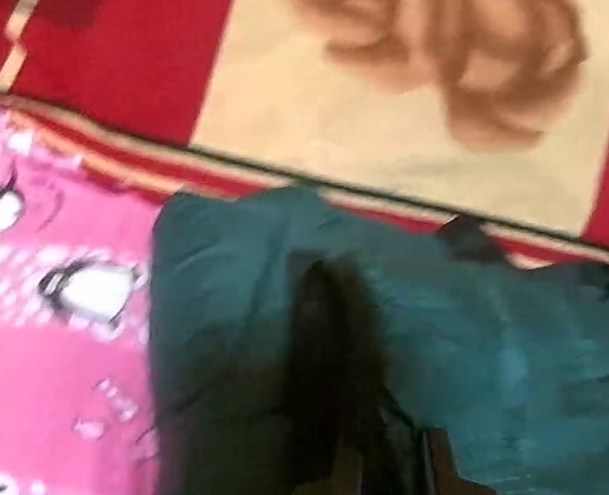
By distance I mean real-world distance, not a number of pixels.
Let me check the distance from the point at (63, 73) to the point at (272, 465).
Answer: Roughly 0.272 m.
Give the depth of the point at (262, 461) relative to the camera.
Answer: Roughly 0.130 m.
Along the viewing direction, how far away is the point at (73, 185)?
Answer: Roughly 0.300 m.
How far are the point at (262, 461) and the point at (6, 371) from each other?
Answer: Roughly 0.132 m.
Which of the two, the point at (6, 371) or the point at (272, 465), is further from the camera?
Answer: The point at (6, 371).
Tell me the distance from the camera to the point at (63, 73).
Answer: Roughly 0.281 m.
